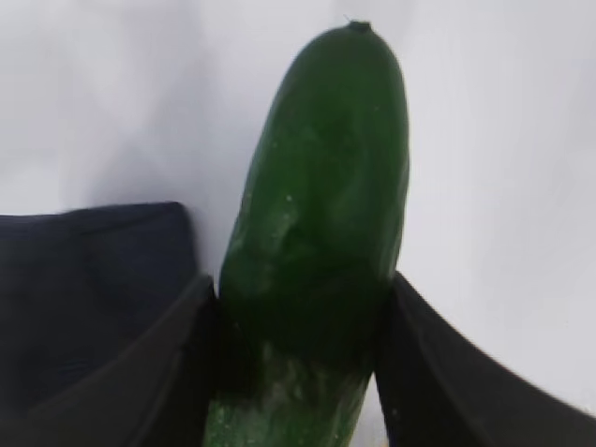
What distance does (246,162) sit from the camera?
31.0 centimetres

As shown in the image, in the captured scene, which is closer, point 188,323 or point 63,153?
point 188,323

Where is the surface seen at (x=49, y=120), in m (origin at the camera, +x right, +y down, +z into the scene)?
(-0.196, -0.082, 0.364)

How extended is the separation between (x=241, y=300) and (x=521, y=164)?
8.33 inches

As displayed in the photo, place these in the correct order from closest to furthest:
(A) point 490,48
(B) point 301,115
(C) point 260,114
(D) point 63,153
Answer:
(B) point 301,115 < (A) point 490,48 < (C) point 260,114 < (D) point 63,153

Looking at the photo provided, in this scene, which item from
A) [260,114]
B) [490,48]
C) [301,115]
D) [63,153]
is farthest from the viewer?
[63,153]

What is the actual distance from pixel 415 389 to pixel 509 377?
16 mm

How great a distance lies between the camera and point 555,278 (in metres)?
0.255

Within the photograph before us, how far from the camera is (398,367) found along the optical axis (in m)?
0.094

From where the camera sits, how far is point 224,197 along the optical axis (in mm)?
321

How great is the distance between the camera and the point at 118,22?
0.325m

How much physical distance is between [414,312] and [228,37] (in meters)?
0.256

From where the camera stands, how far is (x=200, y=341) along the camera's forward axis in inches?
3.65

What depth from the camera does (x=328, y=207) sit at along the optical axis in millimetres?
83

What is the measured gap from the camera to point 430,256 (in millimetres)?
277

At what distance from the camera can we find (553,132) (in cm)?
24.3

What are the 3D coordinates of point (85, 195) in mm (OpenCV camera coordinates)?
(-166, -22, 363)

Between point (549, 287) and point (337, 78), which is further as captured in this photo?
point (549, 287)

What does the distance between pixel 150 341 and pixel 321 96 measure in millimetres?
54

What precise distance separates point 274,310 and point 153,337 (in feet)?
0.075

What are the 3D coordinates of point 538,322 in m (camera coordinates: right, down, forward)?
(0.135, 0.056, 0.262)

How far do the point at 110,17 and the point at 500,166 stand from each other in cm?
28.2

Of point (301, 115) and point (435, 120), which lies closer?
point (301, 115)
